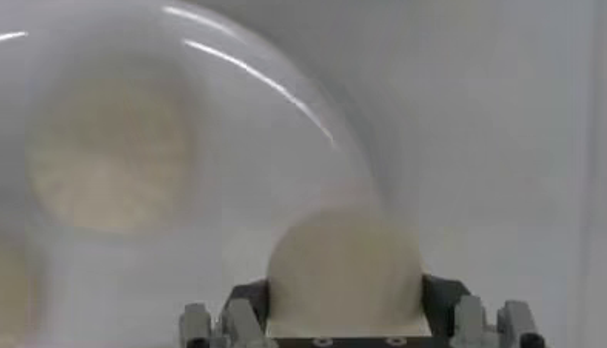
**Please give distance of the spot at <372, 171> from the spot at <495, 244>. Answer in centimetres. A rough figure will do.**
12 centimetres

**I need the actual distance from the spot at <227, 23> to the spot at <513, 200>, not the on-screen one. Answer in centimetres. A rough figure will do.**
24 centimetres

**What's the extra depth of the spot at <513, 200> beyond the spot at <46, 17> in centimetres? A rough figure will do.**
11 centimetres

